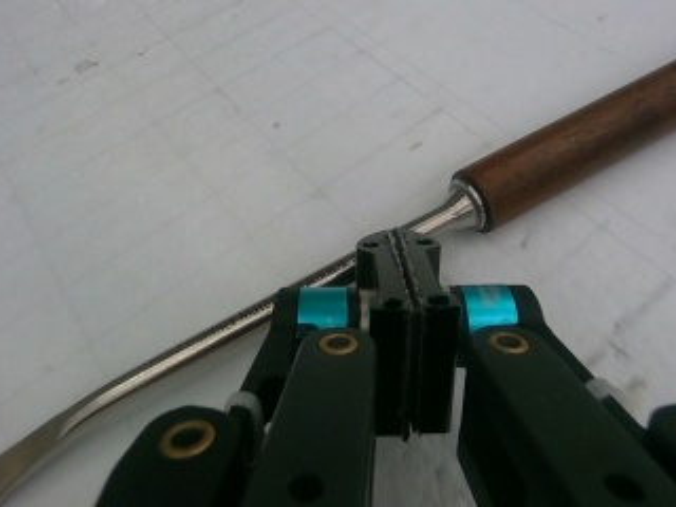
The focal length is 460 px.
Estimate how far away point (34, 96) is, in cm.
15.9
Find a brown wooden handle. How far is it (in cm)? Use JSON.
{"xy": [543, 163], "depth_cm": 11.6}
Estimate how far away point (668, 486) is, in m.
0.045
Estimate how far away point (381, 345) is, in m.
0.075
